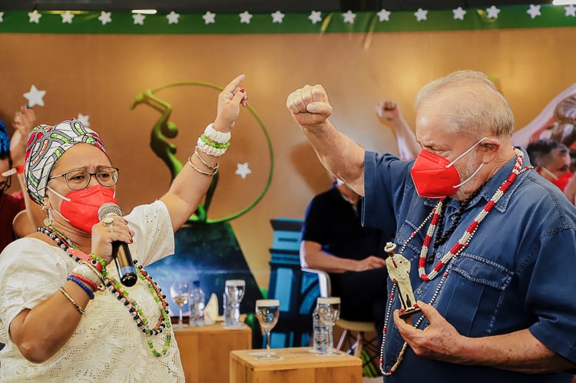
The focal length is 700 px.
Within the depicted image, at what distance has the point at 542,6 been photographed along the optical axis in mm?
5555

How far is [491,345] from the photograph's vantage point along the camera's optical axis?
1.96 metres

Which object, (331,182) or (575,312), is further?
(331,182)

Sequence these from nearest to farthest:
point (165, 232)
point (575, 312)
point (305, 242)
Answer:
point (575, 312) → point (165, 232) → point (305, 242)

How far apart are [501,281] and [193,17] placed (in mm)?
4053

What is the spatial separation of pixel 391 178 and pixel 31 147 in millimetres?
1208

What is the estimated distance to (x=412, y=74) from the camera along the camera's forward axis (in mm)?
5559

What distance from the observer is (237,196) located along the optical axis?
5473 millimetres

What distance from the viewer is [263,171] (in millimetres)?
5508

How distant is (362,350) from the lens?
5.40 metres

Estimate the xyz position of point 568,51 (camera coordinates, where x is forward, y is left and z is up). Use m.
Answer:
(5.56, -2.24, 1.12)

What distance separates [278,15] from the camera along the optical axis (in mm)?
5508

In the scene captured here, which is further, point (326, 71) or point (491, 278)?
point (326, 71)

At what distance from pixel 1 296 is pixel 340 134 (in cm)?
120

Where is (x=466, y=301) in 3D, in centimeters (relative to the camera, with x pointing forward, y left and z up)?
(202, -52, -32)

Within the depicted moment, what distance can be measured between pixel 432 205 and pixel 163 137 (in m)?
3.45

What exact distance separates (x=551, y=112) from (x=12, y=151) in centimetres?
416

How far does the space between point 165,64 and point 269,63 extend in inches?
32.2

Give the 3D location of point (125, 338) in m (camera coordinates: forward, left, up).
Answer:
(2.08, 0.49, -0.44)

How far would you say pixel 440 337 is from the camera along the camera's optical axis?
1.96 metres

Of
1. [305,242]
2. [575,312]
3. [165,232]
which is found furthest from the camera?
[305,242]

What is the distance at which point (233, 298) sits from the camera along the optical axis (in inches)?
166

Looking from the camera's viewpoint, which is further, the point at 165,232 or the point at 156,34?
the point at 156,34
